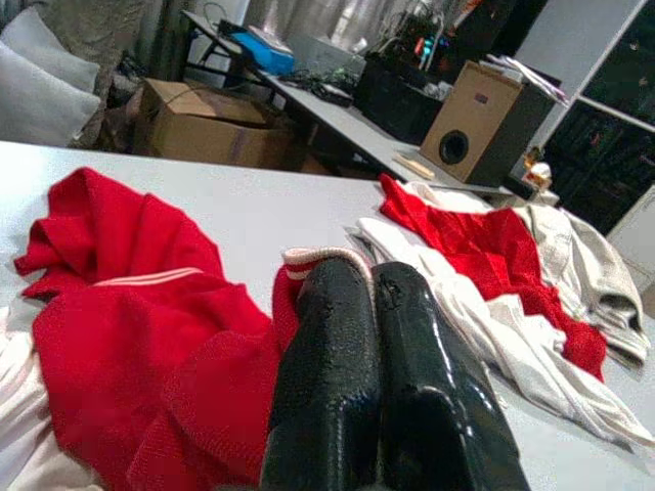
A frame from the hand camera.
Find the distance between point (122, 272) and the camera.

About 35.5 cm from the camera.

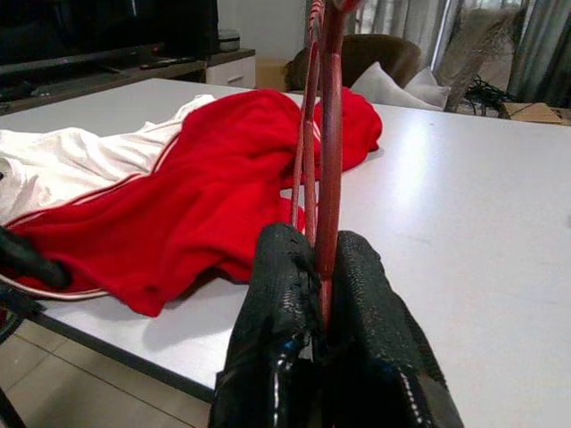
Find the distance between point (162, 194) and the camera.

About 28.0 cm from the camera.

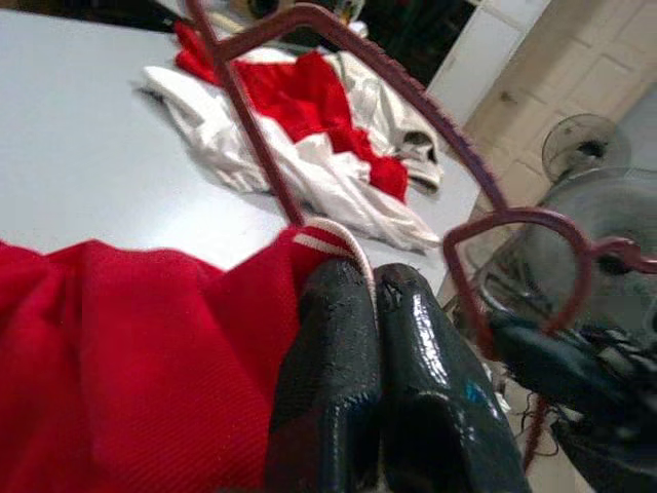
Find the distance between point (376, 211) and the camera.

About 55.6 cm from the camera.

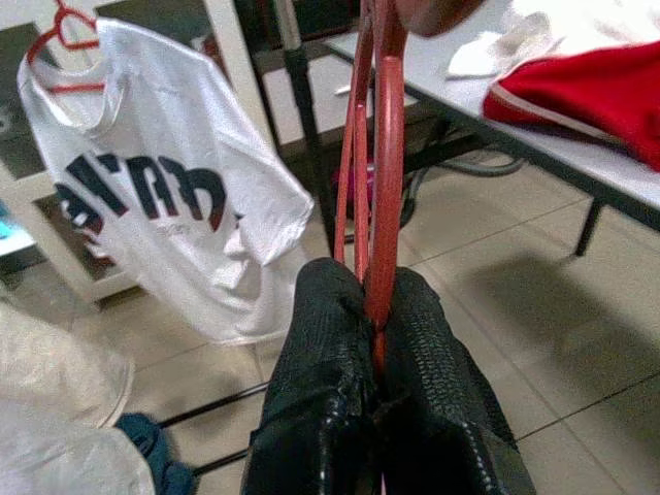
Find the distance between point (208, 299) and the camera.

About 71.8 cm from the camera.

